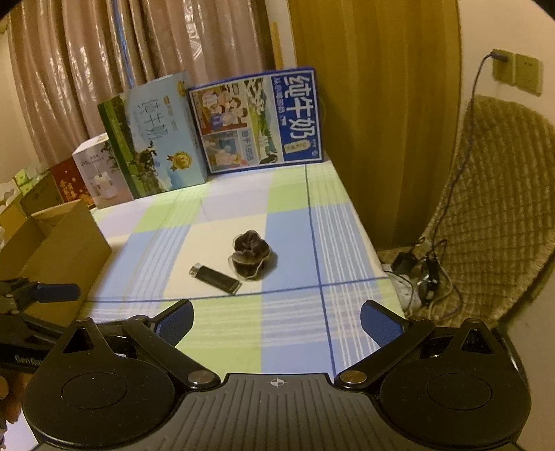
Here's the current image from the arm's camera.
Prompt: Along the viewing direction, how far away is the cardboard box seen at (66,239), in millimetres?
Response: 320 millimetres

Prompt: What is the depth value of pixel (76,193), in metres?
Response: 0.566 metres

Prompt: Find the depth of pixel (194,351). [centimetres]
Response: 27.4 centimetres

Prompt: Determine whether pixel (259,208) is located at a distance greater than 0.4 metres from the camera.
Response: Yes

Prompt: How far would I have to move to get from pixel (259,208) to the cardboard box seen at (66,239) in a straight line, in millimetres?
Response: 355 millimetres

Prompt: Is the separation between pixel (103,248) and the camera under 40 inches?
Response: Yes

